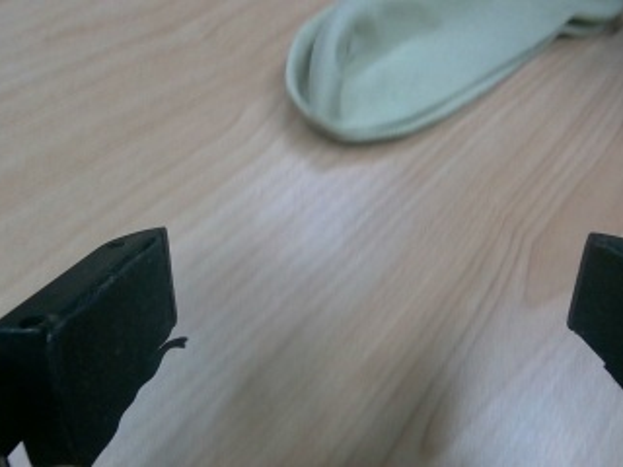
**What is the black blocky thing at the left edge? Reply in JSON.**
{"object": "gripper finger"}

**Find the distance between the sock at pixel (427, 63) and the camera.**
0.183 m.

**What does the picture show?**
A pale green piece of fabric, possibly a sock, lies on a light wood-grain surface between two black gripper fingers.

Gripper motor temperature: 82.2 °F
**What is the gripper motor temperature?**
The gripper motor temperature is 82.2 °F.

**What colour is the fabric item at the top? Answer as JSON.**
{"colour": "pale green"}

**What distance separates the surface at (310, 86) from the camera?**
0.162 m.

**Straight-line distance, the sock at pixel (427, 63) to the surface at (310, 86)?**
0.058 m.

